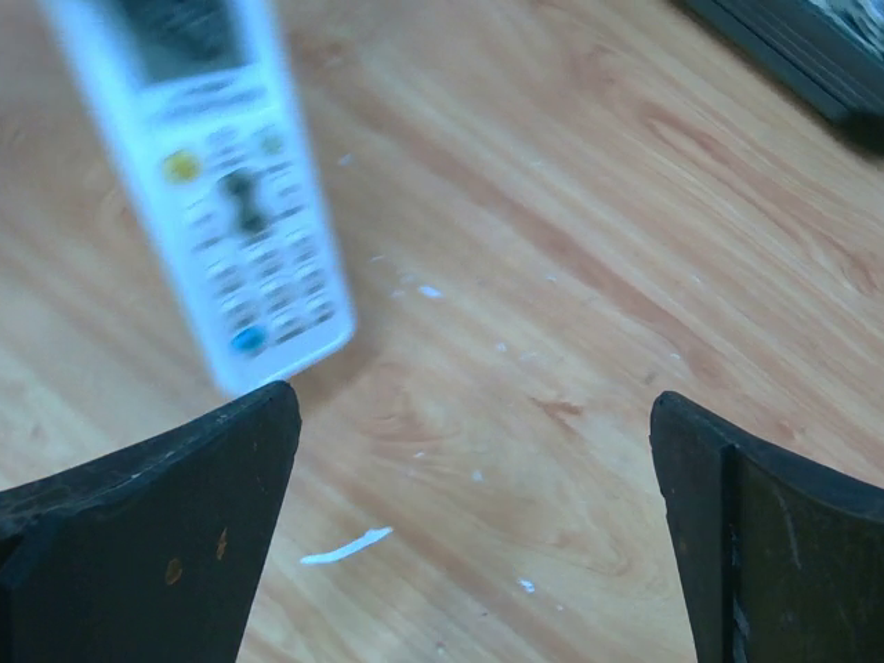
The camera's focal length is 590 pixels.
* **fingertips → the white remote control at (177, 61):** 11 centimeters
